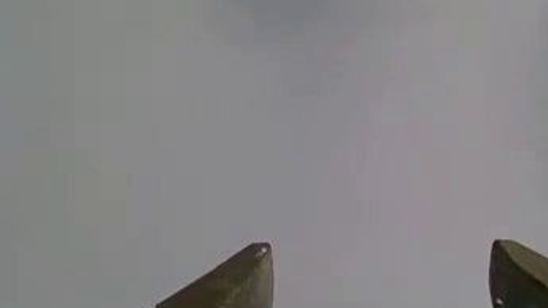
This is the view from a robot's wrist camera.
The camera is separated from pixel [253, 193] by 34 centimeters.
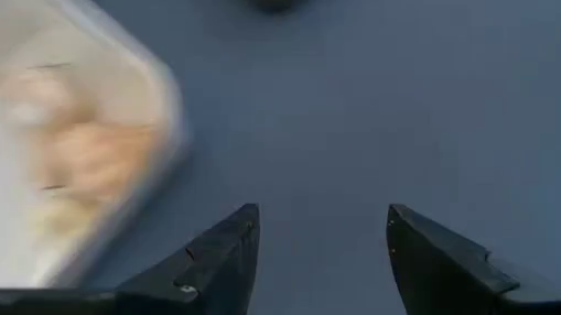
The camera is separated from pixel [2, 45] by 22 centimeters.
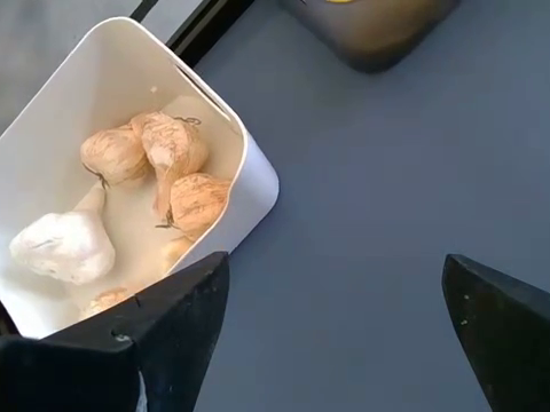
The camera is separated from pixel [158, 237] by 27 centimeters.
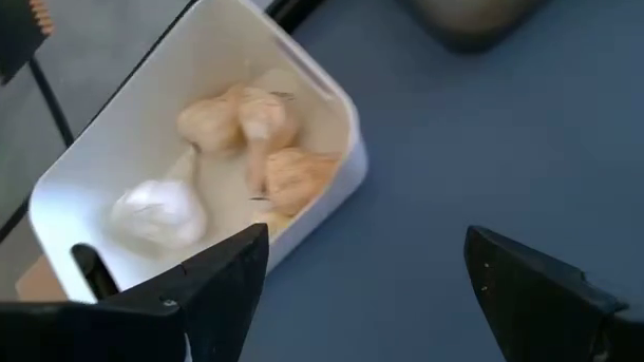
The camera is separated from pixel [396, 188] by 23 centimeters.
